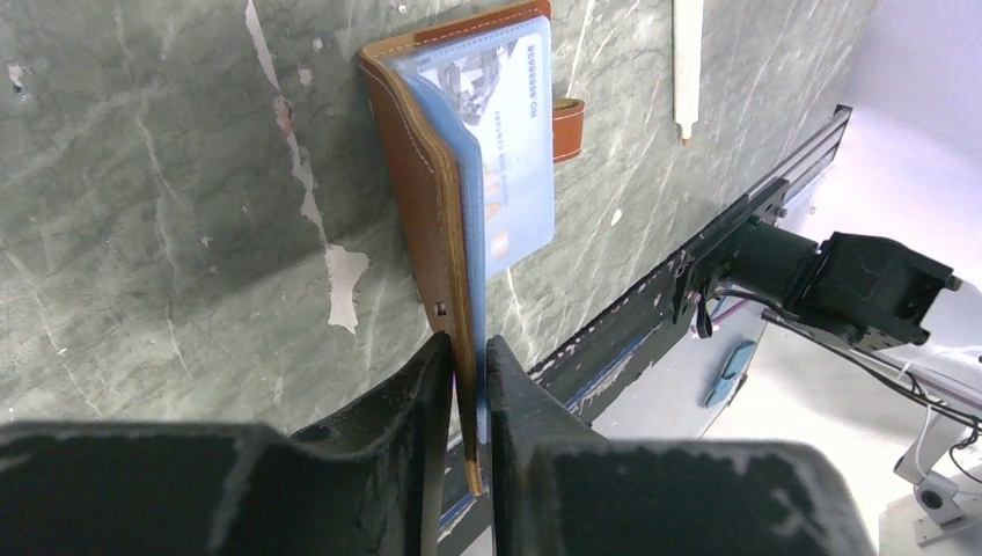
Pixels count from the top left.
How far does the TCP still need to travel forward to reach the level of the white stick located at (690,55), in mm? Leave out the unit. 174
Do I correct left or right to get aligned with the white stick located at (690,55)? right
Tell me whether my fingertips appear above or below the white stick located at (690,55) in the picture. below
